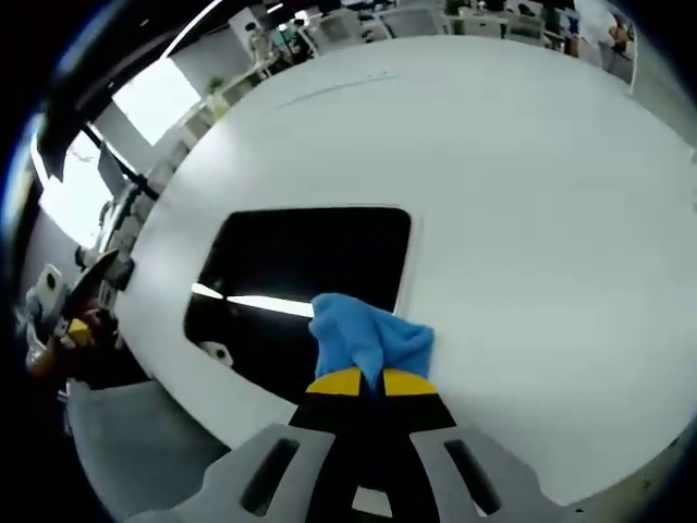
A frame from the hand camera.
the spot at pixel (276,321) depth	16.2 cm
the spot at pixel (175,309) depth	22.3 cm
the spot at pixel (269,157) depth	29.4 cm
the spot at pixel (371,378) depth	9.6 cm
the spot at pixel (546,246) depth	12.7 cm
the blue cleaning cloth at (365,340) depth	10.8 cm
